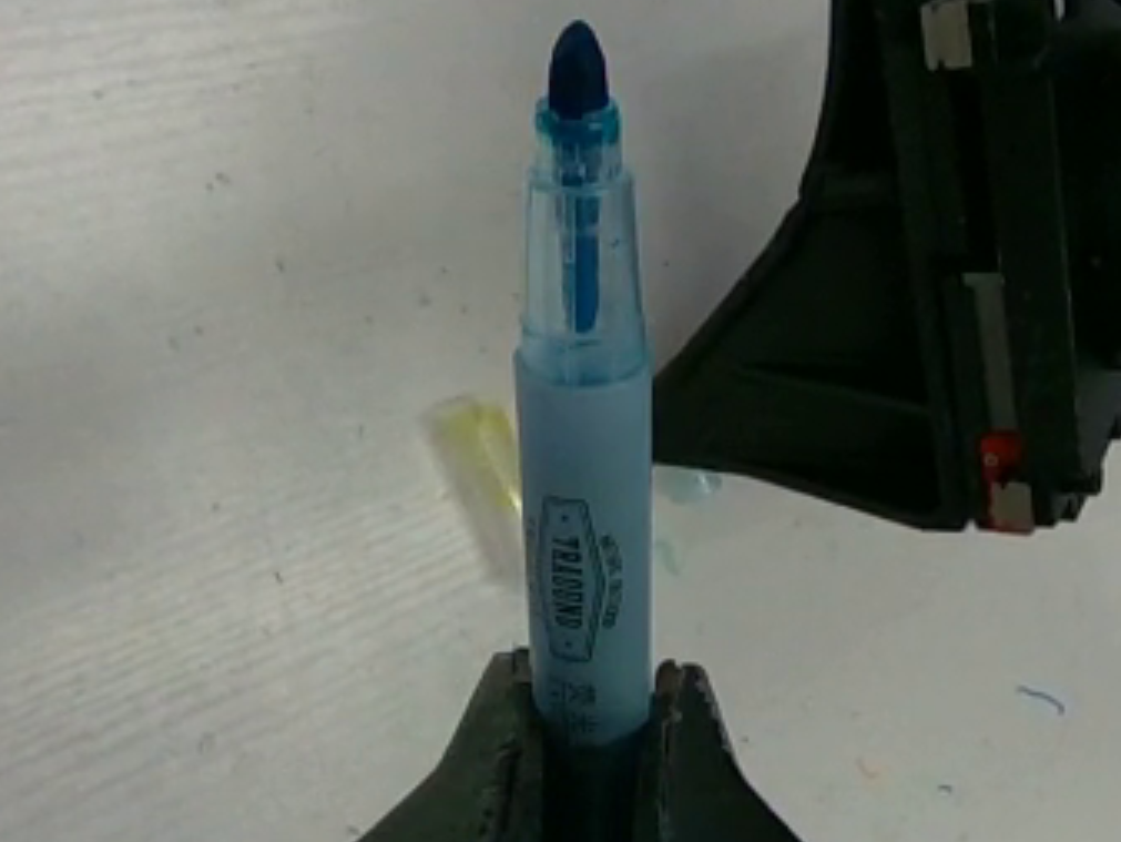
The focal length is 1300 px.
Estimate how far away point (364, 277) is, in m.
0.249
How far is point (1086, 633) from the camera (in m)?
0.394
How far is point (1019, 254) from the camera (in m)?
0.193
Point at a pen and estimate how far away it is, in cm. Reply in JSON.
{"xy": [583, 367], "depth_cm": 10.1}
